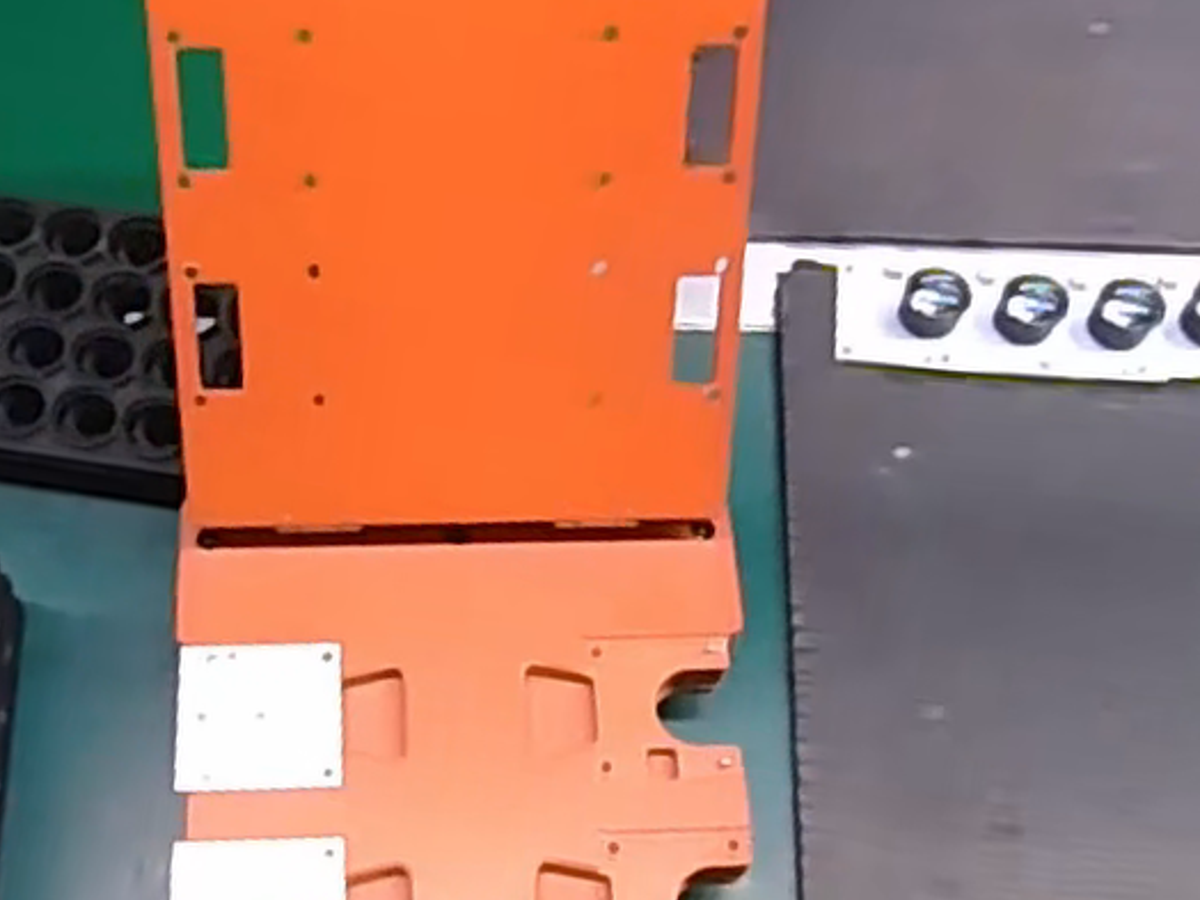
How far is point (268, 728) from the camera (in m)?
0.41
